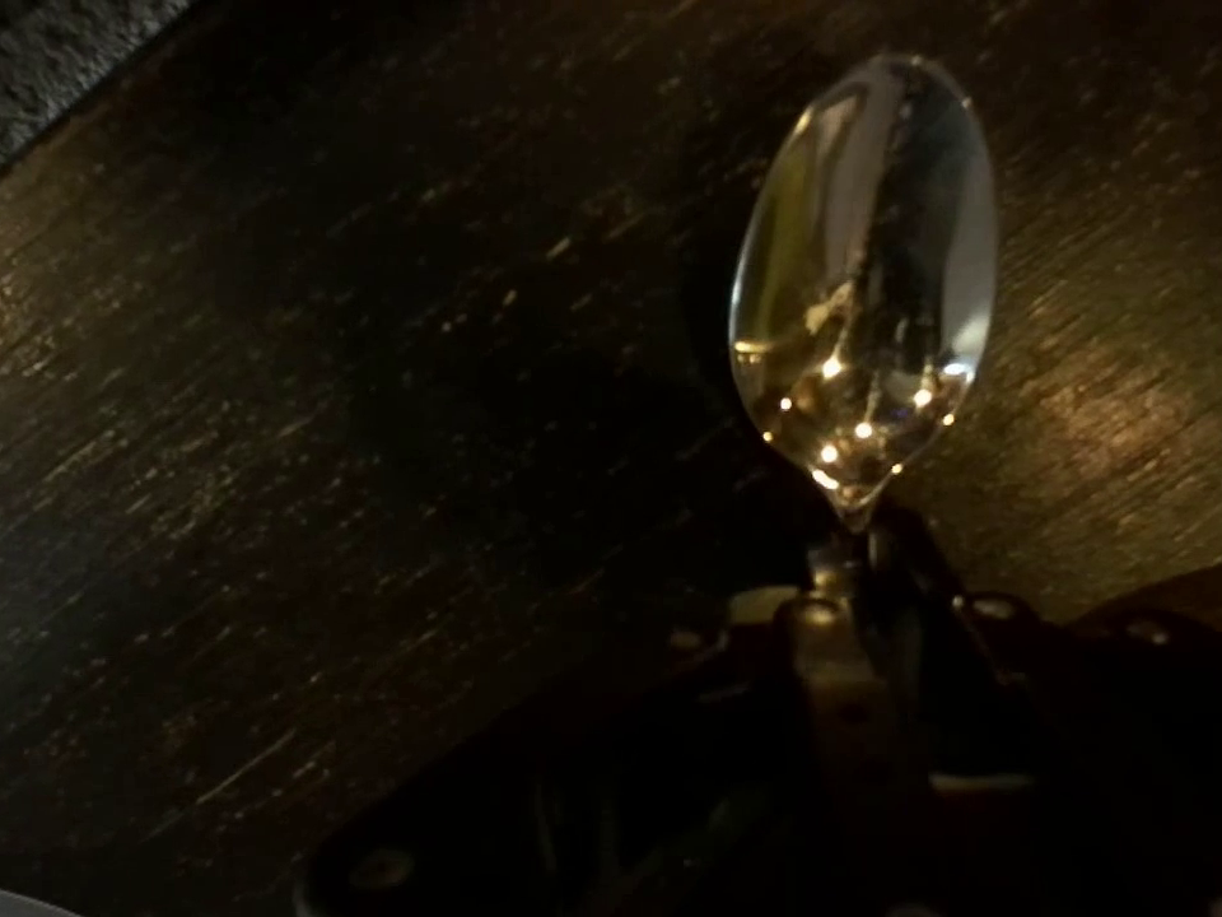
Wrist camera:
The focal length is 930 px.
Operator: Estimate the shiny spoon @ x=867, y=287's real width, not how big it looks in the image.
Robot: 4.2 cm
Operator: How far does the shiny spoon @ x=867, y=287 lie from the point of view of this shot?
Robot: 14.9 cm
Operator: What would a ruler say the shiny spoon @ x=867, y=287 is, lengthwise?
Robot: 6.9 cm
